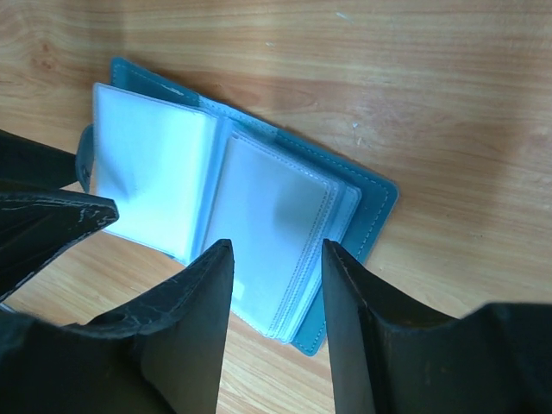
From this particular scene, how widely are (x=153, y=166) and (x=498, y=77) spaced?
152mm

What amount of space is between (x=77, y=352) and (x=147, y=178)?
0.160m

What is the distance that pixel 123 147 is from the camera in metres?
0.187

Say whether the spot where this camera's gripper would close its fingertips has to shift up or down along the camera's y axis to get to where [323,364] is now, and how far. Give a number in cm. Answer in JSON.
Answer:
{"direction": "down", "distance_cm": 6.6}

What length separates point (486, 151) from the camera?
0.125 m

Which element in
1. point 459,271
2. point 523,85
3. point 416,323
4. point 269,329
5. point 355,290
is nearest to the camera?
point 416,323

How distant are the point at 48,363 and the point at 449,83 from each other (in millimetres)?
133

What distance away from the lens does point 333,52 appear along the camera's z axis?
0.466 feet

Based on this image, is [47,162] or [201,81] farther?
[47,162]

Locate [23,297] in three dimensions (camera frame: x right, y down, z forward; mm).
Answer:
(-270, 97, 393)

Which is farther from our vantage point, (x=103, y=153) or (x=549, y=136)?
(x=103, y=153)

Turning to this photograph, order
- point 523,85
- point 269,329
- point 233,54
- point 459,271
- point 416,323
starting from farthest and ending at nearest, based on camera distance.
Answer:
point 269,329 → point 233,54 → point 459,271 → point 523,85 → point 416,323

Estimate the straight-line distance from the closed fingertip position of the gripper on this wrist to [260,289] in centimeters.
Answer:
4.0

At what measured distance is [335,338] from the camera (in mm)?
109

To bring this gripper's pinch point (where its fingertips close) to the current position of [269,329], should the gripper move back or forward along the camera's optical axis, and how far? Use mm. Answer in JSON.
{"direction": "forward", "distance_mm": 38}

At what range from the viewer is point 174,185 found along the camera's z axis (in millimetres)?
189

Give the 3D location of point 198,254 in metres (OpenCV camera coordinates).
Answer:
(-0.043, 0.026, 0.205)

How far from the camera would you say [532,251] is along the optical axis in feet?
0.418

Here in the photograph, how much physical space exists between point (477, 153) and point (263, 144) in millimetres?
83

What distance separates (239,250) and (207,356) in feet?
0.285

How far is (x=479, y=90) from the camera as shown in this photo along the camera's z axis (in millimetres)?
121

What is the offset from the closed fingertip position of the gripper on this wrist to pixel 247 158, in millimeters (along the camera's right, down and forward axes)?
(-7, -39, 15)

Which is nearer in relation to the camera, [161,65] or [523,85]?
[523,85]

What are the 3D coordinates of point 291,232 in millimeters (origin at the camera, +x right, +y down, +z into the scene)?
(7, 11, 163)

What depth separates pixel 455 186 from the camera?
0.440 ft

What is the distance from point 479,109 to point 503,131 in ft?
0.034

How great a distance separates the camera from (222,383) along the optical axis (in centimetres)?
25.0
